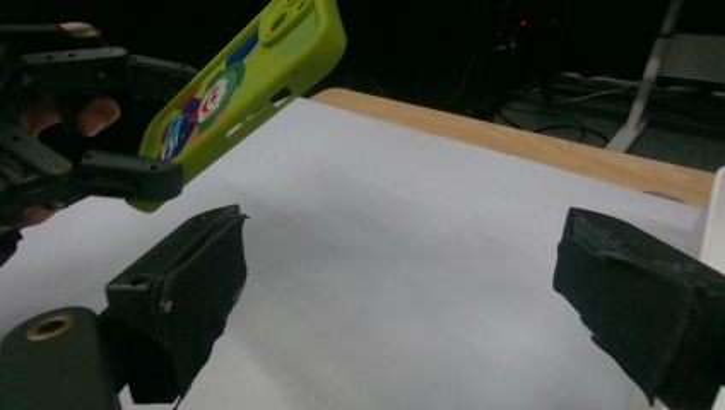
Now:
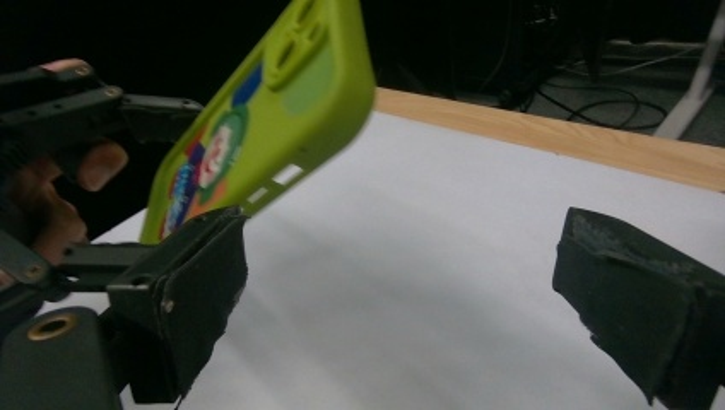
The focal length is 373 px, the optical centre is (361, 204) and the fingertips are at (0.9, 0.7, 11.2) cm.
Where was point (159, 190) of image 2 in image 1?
[151, 138]
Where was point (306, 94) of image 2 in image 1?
[293, 40]
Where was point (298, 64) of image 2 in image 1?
[288, 26]
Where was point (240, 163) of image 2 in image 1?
[239, 95]
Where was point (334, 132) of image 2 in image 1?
[319, 59]
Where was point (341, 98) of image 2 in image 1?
[324, 37]
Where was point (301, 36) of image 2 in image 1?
[292, 8]
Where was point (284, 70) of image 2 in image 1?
[277, 31]
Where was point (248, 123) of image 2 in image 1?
[245, 71]
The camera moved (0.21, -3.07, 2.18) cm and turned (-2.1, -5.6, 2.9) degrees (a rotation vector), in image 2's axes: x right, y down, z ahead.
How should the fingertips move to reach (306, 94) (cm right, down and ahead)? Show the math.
Same point in image 1: (293, 40)
Lens distortion: small
Without the rotation = (293, 40) rotated by (2.1, 5.6, -2.9) degrees = (321, 29)
Shift in y = 29 - 94 = -65 px
Pixels from centre = 29 - 204 = -175 px
Depth = (focal length × move down - pixels from centre × move ahead) / shift = (373 × (-3.07) - (-175) × 2.18) / (-65) = (-1145.11 - (-381.5)) / (-65) = -763.61 / (-65) = 11.7 cm
Right of the camera = (x - centre x) × depth / focal length = (306 - 361) × 11.7 / 373 = -1.7 cm
Down from the camera = (y - centre y) × depth / focal length = (94 - 204) × 11.7 / 373 = -3.5 cm
From the fingertips = (right, down, depth) - fingertips = (-1.7, -3.5, 11.7) - (0.9, 0.7, 11.2) = (-2.6, -4.2, 0.5) cm
Would closing now pinch that exact spot? no
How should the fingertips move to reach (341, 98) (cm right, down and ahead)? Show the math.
Same point in image 1: (324, 37)
Lens distortion: small
Without the rotation = (324, 37) rotated by (2.1, 5.6, -2.9) degrees = (351, 23)
Shift in y = 23 - 98 = -75 px
Pixels from centre = 23 - 204 = -181 px
Depth = (focal length × move down - pixels from centre × move ahead) / shift = (373 × (-3.07) - (-181) × 2.18) / (-75) = (-1145.11 - (-394.58)) / (-75) = -750.53 / (-75) = 10.0 cm
Right of the camera = (x - centre x) × depth / focal length = (341 - 361) × 10.0 / 373 = -0.5 cm
Down from the camera = (y - centre y) × depth / focal length = (98 - 204) × 10.0 / 373 = -2.8 cm
From the fingertips = (right, down, depth) - fingertips = (-0.5, -2.8, 10.0) - (0.9, 0.7, 11.2) = (-1.4, -3.5, -1.2) cm
Would closing now pinch that exact spot? no
